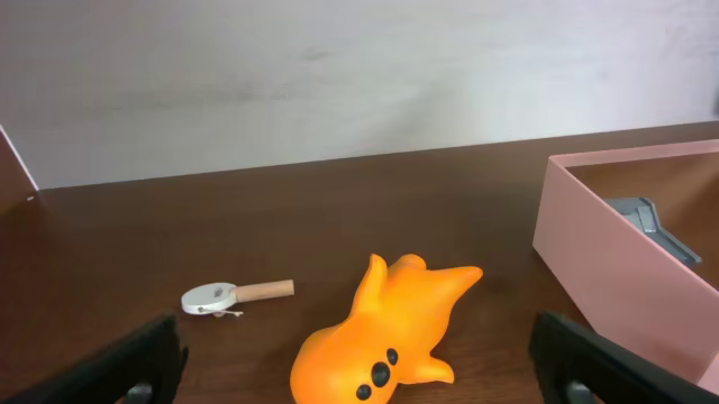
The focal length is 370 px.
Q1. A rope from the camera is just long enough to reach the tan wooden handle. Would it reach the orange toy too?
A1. Yes.

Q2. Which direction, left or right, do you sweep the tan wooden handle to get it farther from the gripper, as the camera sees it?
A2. Left.

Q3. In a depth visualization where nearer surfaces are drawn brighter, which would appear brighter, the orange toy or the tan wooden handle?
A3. The orange toy.

